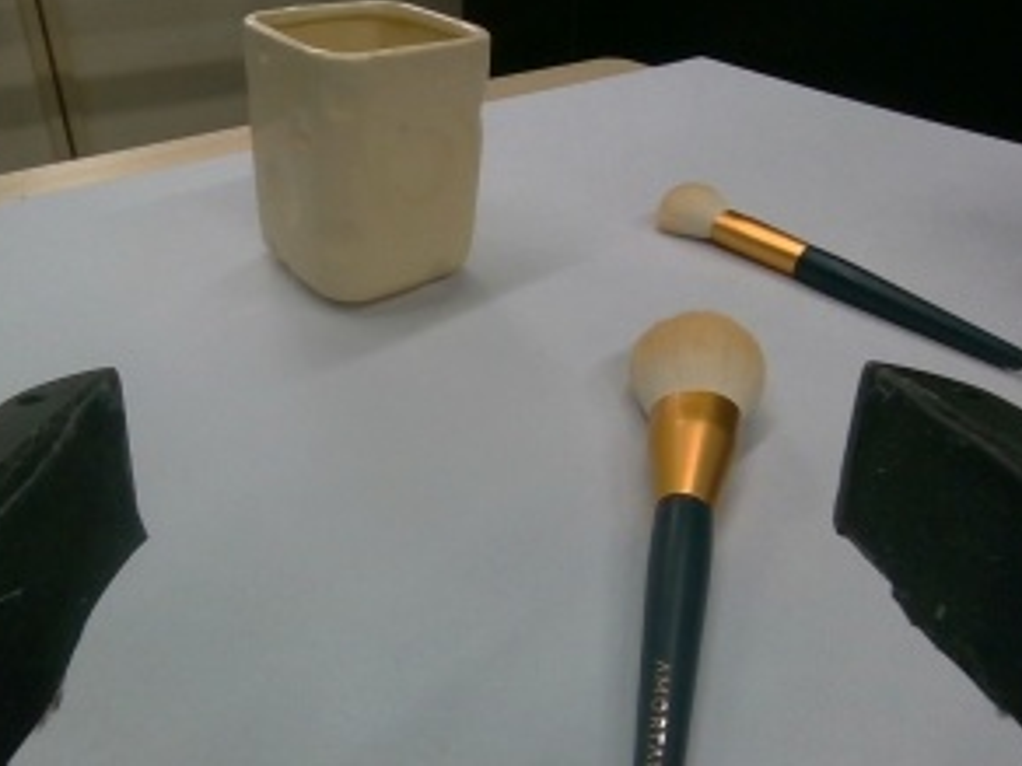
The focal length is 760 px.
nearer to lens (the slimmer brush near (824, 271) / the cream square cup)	the cream square cup
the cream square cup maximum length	13.8 centimeters
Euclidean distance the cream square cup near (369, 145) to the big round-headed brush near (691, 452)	15.8 centimeters
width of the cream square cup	9.7 centimeters
